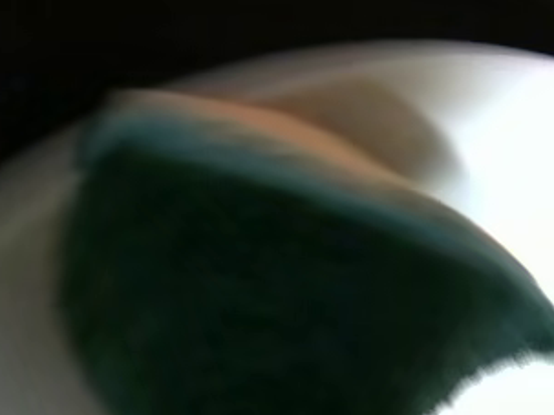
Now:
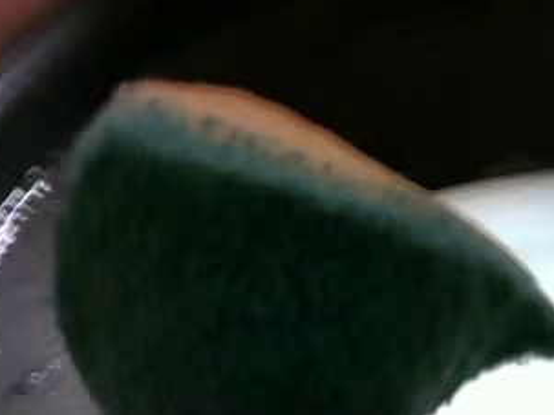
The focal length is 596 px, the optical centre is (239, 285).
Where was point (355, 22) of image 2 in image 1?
out of view
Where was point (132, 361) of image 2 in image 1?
on the gripper
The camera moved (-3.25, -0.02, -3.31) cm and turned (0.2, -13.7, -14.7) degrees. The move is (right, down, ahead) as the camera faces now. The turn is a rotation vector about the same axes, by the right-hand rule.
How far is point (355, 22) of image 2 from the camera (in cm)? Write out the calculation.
In image 1: out of view, so can't triangulate
Depth by eye ≈ 10.4 cm
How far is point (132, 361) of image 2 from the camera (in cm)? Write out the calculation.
In image 1: it moves with the camera, so can't triangulate
Depth by eye ≈ 6.7 cm
